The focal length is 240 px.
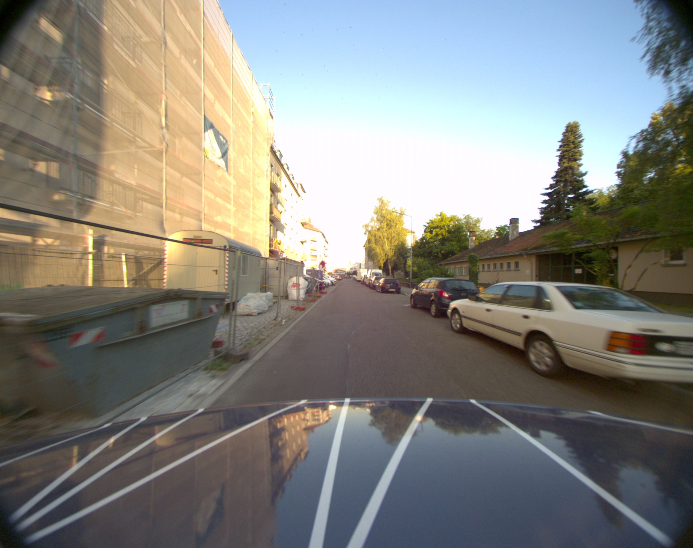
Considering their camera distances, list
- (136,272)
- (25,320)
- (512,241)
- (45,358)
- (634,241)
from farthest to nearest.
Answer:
(512,241) → (634,241) → (136,272) → (25,320) → (45,358)

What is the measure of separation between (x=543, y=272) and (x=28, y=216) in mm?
27543

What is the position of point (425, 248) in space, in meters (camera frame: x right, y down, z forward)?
(14.65, -5.27, 45.88)

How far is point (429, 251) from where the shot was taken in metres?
47.4

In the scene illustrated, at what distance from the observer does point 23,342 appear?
6.43ft

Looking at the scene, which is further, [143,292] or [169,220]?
[169,220]

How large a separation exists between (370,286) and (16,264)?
28903 millimetres

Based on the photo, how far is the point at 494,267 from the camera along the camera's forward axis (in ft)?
83.1

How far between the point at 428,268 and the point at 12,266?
36.9 m

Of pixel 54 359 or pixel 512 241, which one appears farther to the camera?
pixel 512 241

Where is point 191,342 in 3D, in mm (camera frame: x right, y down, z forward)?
(-2144, 900, 3324)

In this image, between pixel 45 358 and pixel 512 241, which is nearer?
pixel 45 358

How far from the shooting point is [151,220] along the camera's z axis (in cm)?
1065

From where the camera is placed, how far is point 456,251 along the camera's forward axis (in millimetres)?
41130

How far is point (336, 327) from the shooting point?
7.72m

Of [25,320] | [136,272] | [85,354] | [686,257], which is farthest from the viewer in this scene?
[686,257]

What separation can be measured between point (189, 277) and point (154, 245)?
14.3 ft

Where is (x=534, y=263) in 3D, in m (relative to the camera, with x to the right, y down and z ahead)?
(15.12, -1.04, 19.75)

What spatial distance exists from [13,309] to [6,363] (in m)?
1.70

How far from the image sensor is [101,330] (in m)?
2.58

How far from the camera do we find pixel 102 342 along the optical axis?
2.60m

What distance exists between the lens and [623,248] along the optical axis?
43.7 ft

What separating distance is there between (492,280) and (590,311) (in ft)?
82.0
